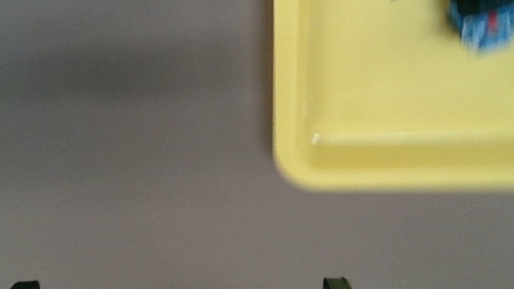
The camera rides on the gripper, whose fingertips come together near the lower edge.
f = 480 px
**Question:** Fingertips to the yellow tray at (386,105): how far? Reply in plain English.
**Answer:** Close to 23.3 cm.

